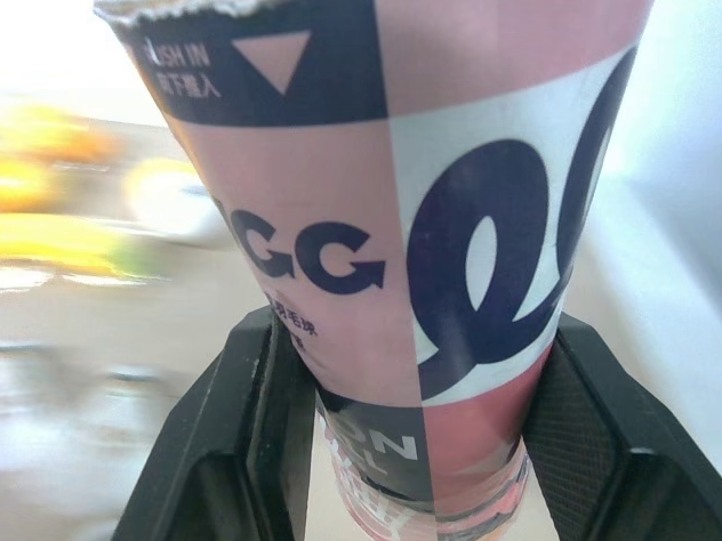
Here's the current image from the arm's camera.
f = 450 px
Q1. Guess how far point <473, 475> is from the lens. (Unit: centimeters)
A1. Point <473, 475> sits about 7.6cm away.

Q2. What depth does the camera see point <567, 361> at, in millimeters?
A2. That's 66mm.

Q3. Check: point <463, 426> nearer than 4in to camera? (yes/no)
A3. Yes.

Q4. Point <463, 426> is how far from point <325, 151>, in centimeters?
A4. Just about 4.4cm.

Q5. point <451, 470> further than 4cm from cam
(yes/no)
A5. Yes.

